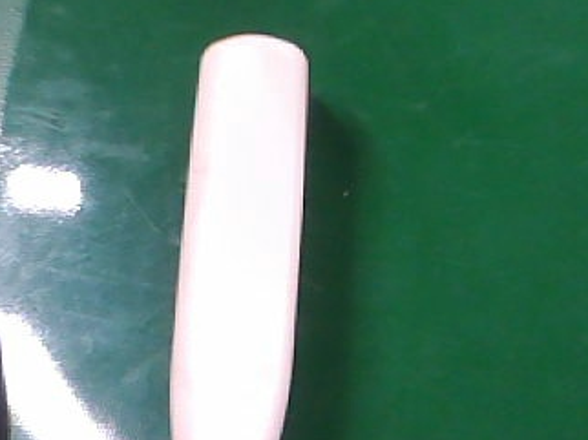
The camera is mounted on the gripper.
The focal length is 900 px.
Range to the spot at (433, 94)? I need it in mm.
Roughly 362 millimetres from the viewpoint.
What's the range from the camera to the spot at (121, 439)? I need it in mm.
I'd estimate 330 millimetres.
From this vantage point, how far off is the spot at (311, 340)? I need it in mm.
337 millimetres.
